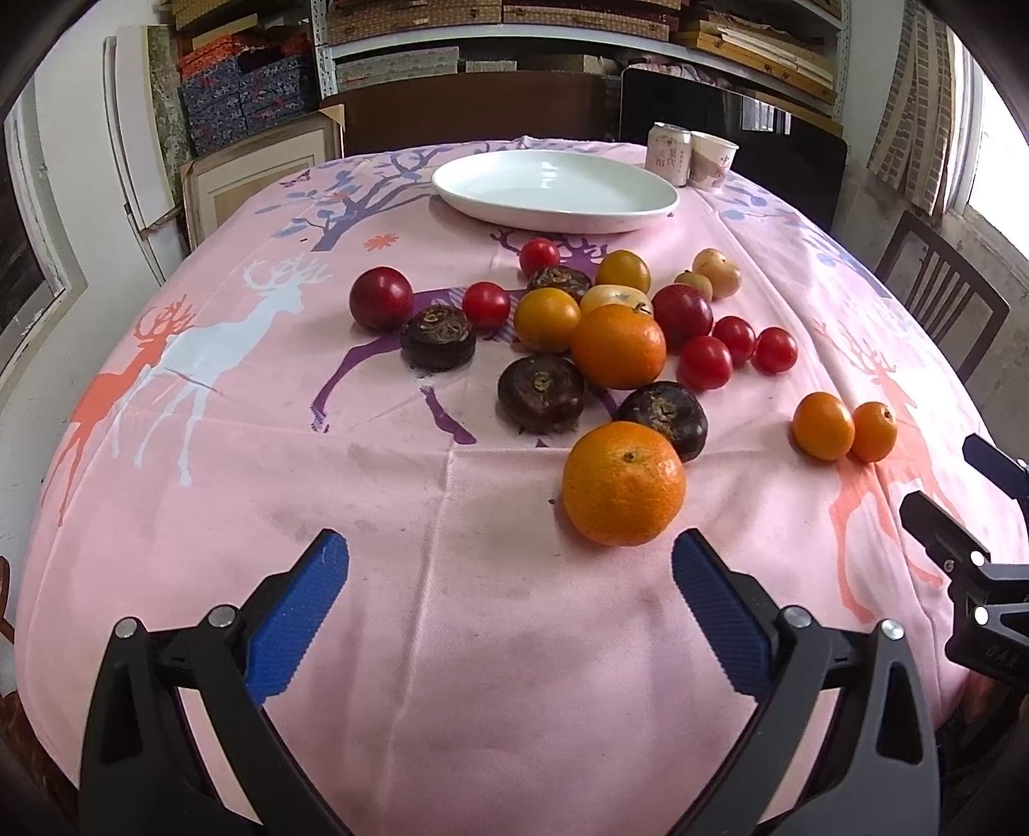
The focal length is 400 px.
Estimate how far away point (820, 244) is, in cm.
34.3
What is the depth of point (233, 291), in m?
0.273
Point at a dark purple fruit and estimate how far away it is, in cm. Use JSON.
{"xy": [541, 390], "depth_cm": 17.7}
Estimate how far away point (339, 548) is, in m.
0.106
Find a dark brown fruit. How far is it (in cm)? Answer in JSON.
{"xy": [666, 408], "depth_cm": 16.9}
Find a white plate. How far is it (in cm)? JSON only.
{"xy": [523, 190], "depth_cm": 38.6}
